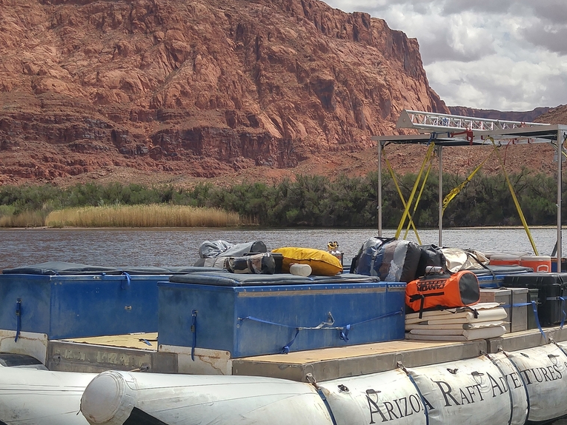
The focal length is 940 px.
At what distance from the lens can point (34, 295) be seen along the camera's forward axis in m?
10.3

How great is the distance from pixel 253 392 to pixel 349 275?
12.1 ft

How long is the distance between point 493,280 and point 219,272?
4790 mm

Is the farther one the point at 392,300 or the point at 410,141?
the point at 410,141

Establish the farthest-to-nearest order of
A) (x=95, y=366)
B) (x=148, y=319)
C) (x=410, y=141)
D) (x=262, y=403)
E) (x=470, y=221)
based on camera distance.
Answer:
(x=470, y=221), (x=410, y=141), (x=148, y=319), (x=95, y=366), (x=262, y=403)

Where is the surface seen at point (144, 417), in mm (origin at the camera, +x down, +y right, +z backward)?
(1499, -1005, -6813)

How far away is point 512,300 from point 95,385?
6638mm

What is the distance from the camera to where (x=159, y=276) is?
11.5 m

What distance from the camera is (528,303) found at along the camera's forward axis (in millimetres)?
12250

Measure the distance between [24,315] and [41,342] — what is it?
0.43m

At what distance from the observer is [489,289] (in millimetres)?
12067

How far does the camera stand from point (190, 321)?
897 cm

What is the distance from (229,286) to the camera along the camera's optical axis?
8734 mm

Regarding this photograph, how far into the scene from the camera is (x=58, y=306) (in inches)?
403

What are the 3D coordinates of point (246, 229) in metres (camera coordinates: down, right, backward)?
(1.42, -3.01, -77.53)

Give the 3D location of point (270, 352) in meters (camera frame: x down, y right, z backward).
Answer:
(1.36, -0.13, -8.98)

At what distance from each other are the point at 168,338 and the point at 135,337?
69.2 inches

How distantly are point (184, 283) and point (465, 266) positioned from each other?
5.28m

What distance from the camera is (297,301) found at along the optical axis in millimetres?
9351

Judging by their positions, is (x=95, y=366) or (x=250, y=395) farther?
(x=95, y=366)

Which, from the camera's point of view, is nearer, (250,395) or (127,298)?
(250,395)

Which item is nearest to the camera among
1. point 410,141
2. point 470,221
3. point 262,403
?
point 262,403

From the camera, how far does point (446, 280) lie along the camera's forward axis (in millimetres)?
10986
